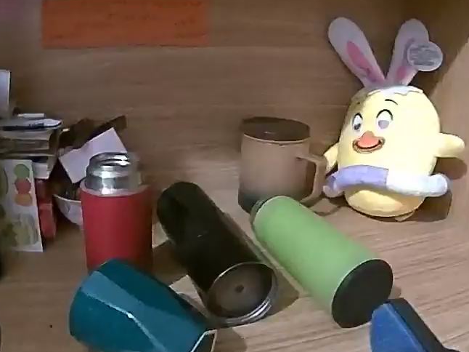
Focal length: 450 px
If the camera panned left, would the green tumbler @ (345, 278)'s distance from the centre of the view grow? yes
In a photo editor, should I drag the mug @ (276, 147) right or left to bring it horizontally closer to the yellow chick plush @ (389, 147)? right
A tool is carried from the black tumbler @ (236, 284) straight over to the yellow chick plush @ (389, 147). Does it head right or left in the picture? right
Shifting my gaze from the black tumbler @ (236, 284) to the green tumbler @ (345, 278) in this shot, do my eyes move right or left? right
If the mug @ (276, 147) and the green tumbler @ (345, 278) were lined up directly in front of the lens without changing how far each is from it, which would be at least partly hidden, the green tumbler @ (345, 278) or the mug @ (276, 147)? the mug
